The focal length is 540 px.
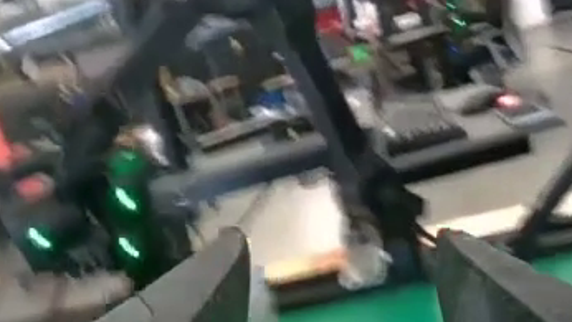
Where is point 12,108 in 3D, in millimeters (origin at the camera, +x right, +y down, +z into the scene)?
(-2031, -394, 3988)

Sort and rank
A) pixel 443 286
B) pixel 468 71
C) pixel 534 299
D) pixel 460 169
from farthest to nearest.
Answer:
1. pixel 468 71
2. pixel 460 169
3. pixel 443 286
4. pixel 534 299

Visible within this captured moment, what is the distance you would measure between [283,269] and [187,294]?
2.433 feet

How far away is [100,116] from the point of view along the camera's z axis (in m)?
0.497

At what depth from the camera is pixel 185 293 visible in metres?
0.076

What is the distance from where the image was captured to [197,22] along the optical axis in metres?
0.538

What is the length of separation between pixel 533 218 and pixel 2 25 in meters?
5.673

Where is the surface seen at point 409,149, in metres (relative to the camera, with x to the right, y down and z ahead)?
(0.241, -0.023, 1.044)

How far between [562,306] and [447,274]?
0.094 feet

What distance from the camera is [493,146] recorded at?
3.198 ft

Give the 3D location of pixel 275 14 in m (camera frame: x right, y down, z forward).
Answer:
(-0.011, -0.159, 0.576)

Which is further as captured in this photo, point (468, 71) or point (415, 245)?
point (468, 71)

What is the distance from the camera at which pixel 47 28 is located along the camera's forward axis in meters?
5.315

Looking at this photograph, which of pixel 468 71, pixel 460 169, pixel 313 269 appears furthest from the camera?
pixel 468 71

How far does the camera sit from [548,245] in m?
0.623

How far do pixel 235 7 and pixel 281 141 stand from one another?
581 millimetres

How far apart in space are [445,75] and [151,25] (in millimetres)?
4076

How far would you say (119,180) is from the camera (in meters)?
0.517

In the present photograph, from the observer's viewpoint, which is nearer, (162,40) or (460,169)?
(162,40)

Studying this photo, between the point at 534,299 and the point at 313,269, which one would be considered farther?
the point at 313,269

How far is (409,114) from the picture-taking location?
48.81 inches

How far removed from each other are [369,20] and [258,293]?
13.215ft

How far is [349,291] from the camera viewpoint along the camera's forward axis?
2.242ft
